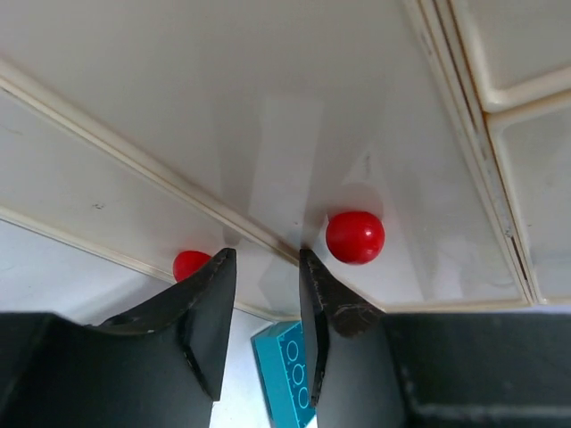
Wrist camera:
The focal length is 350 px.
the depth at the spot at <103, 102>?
It's 8.6 centimeters away.
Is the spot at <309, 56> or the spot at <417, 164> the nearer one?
I'd say the spot at <309, 56>.
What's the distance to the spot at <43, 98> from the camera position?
About 8.6 centimeters.
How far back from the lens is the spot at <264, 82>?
It's about 7.5 centimeters away.
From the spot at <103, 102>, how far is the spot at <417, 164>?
About 8.2 centimeters, straight-line.
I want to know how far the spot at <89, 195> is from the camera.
Roughly 12.3 centimeters.
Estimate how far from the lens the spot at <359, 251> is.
11.5 centimeters.
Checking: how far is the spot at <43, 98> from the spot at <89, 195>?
About 4.4 centimeters.
